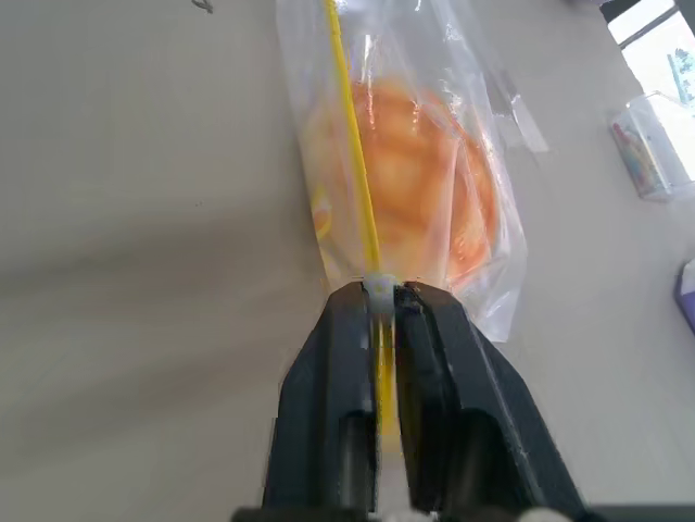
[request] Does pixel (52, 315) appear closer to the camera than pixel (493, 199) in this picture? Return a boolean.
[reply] true
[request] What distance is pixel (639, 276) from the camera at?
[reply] 33.9cm
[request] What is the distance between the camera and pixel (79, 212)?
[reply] 11.8cm
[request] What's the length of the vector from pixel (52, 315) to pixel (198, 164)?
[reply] 6.4cm
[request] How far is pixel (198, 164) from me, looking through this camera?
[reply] 14.4cm
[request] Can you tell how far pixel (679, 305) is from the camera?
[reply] 36.2cm
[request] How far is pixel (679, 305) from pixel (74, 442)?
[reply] 43.8cm
